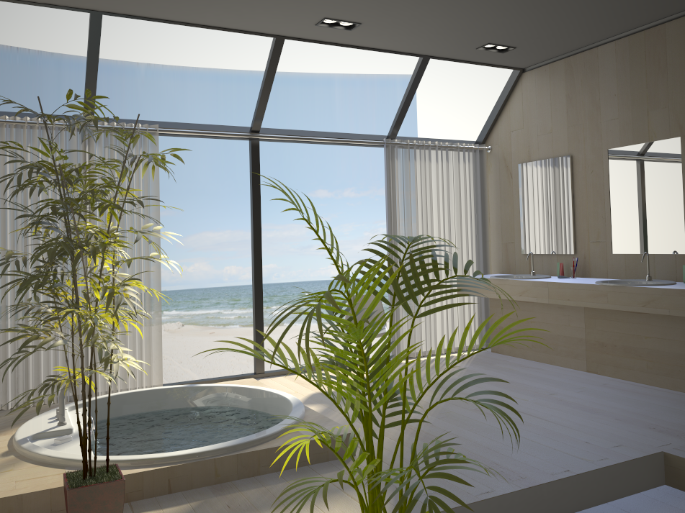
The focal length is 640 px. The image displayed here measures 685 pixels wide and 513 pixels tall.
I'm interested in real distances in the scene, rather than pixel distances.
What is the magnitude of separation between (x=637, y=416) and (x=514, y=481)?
1.45 m

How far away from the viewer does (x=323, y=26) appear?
4650 mm

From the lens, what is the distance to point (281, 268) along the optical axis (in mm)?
16096

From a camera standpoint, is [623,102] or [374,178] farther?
[374,178]

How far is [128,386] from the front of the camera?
490 centimetres

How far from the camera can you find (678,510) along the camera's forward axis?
3.06 meters

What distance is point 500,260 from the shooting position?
643 cm

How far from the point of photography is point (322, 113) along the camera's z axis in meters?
16.3

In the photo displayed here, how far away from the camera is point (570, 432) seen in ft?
12.2

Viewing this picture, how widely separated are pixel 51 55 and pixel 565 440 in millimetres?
14040

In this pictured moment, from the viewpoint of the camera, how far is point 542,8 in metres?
4.39

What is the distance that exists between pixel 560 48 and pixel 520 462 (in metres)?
3.65

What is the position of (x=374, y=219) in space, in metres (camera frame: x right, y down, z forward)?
(0.84, -0.96, 16.53)

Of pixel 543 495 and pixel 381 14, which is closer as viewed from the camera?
pixel 543 495

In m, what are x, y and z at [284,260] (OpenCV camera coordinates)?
(-1.45, 0.10, 16.12)

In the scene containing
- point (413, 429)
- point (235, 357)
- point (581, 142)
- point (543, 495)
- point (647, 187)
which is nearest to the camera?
point (543, 495)

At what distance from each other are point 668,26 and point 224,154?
40.3 ft

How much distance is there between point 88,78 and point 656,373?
471cm

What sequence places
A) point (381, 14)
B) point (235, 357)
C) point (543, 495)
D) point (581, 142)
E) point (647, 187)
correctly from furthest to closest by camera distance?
point (235, 357) → point (581, 142) → point (647, 187) → point (381, 14) → point (543, 495)

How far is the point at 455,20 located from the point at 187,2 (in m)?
1.92

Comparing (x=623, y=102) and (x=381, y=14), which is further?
(x=623, y=102)

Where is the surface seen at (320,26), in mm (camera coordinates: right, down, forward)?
(-168, -1719, 4684)

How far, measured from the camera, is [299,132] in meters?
5.68
